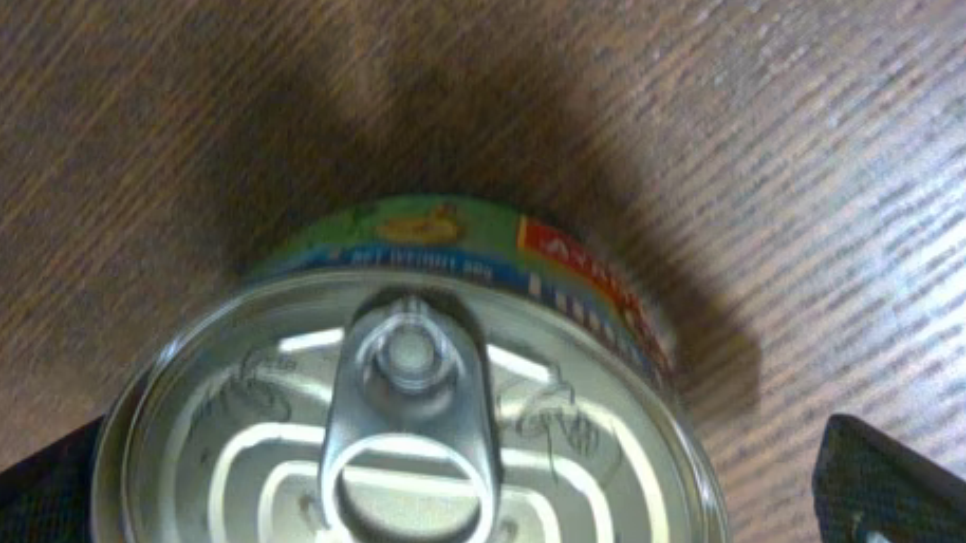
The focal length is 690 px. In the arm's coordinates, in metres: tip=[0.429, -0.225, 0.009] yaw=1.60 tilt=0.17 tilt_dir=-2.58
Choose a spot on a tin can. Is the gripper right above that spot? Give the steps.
Tin can: at (402, 423)
Where the gripper would land: (482, 450)
Error right in the picture ≈ -0.007 m
Error up in the picture ≈ 0.016 m
Picture right, in the arm's axes = (cos(yaw), sin(yaw)) = (cos(1.60), sin(1.60)) = (-0.029, 1.000)
Picture up, in the arm's axes = (-sin(yaw), cos(yaw)) = (-1.000, -0.029)
Move = error right × picture right + error up × picture up = -0.007 × (-0.029, 1.000) + 0.016 × (-1.000, -0.029) = (-0.016, -0.007) m
Target = tip + move = (0.429, -0.225) + (-0.016, -0.007) = (0.413, -0.232) m
Distance to move = √((-0.016)² + (-0.007)²) = 0.017 m
Lined up (within 0.02 m)? 0.017 < 0.02, so yes
